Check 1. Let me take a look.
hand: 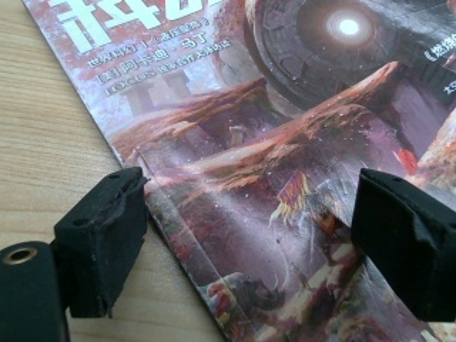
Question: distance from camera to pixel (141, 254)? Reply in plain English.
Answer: The distance between the camera and pixel (141, 254) comes out to 100 millimeters.

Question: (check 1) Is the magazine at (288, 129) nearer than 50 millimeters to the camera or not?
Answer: no

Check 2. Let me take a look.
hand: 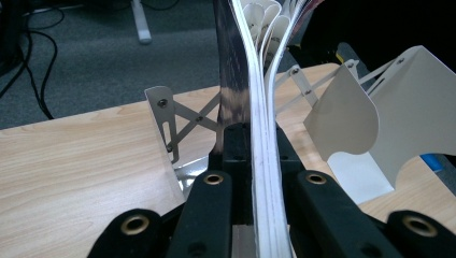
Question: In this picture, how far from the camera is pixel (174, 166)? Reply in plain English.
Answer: From the lens, pixel (174, 166) is about 343 millimeters away.

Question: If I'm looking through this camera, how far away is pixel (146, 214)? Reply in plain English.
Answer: Pixel (146, 214) appears at a camera distance of 61 millimeters.

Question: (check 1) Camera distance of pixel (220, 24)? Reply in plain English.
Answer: Pixel (220, 24) sits 141 millimeters from the camera.

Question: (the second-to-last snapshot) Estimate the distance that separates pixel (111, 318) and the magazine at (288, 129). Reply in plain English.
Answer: Pixel (111, 318) and the magazine at (288, 129) are 84 millimeters apart.

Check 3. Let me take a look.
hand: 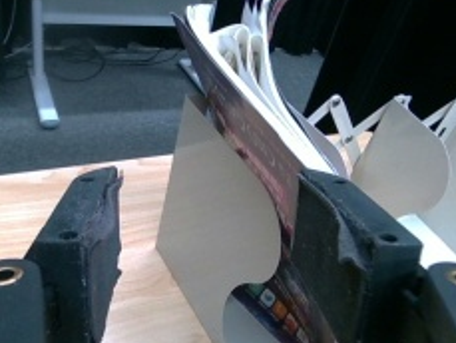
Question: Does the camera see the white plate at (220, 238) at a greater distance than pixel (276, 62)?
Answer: no

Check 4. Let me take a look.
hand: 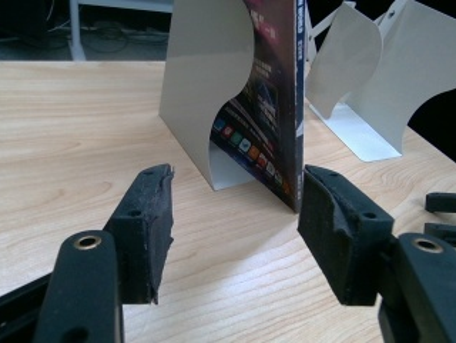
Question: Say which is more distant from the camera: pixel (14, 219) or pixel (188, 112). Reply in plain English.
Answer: Of pixel (14, 219) and pixel (188, 112), the one with the larger depth is pixel (188, 112).

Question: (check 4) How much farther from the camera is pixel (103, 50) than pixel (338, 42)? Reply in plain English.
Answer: Subtracting the depth of pixel (338, 42) from that of pixel (103, 50) gives 1303 millimeters.

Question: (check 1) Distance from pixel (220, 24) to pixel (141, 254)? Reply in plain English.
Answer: The 3D distance between pixel (141, 254) and pixel (220, 24) comes to 105 millimeters.

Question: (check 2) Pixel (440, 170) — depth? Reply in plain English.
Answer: Along the camera's viewing axis, pixel (440, 170) is 1219 millimeters out.

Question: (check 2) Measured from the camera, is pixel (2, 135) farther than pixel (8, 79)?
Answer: no

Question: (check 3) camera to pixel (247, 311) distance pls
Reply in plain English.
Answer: Relative to the camera, pixel (247, 311) sits at a depth of 392 millimeters.

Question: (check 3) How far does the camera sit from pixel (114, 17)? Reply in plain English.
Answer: Pixel (114, 17) is at a depth of 1735 millimeters.

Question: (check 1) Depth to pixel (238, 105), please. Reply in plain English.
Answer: Pixel (238, 105) has a depth from the camera of 116 millimeters.

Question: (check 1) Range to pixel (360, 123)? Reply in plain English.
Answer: Relative to the camera, pixel (360, 123) sits at a depth of 116 millimeters.

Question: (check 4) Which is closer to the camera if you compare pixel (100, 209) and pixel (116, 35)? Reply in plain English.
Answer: Of pixel (100, 209) and pixel (116, 35), the lower depth value goes to pixel (100, 209).

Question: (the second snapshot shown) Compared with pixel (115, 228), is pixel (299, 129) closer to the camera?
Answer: no

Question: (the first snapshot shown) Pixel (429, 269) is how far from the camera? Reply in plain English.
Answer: Pixel (429, 269) appears at a camera distance of 66 millimeters.

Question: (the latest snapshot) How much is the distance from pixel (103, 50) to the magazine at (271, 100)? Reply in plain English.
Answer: A straight line from pixel (103, 50) to the magazine at (271, 100) would be 1769 millimeters long.

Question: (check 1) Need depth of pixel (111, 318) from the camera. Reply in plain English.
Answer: The distance between the camera and pixel (111, 318) comes out to 90 millimeters.

